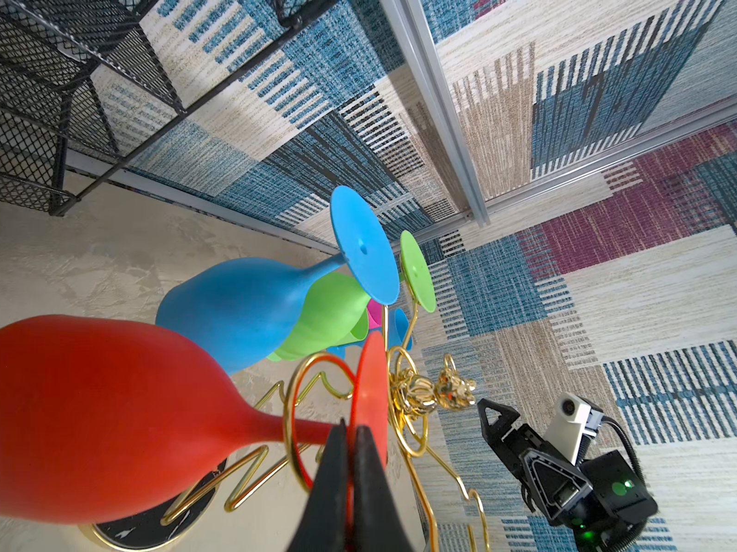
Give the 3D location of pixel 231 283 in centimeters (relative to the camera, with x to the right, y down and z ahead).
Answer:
(-9.8, 0.5, 21.4)

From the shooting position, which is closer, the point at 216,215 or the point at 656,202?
the point at 216,215

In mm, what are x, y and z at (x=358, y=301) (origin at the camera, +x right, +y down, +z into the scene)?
(-12, 23, 307)

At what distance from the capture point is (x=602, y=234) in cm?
76.1

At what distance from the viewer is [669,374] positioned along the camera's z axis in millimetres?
683

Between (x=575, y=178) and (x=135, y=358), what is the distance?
3.066ft

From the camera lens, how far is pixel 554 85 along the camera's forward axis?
0.480m

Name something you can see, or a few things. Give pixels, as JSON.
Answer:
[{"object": "red glass", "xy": [70, 415]}]

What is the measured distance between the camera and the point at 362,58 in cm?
36.1

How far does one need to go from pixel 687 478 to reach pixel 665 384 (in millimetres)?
165

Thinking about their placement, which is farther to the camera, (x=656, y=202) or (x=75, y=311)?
(x=656, y=202)

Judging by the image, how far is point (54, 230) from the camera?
0.297m

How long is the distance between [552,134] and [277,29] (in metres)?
0.543

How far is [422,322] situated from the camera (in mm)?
934

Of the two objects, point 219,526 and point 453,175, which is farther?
point 453,175

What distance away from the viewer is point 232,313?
0.681 feet

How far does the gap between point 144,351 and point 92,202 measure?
343 millimetres

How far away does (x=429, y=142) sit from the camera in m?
0.549
